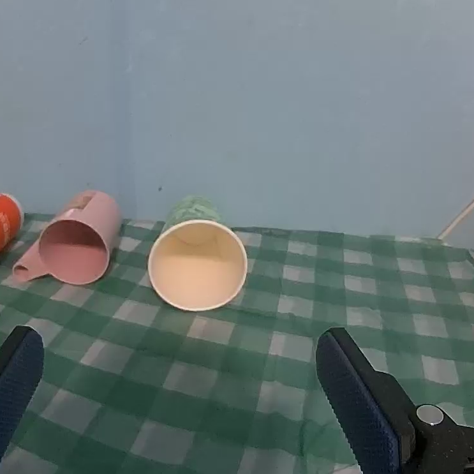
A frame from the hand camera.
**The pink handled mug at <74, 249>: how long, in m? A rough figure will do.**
Maybe 0.11 meters.

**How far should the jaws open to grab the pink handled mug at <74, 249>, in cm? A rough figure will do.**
About 8 centimeters across.

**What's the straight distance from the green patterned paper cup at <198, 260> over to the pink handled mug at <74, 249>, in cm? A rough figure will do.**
Just about 13 centimeters.

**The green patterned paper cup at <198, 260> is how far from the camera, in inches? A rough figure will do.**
The depth is 15 inches.

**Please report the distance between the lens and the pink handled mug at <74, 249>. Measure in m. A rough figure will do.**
0.41 meters or so.

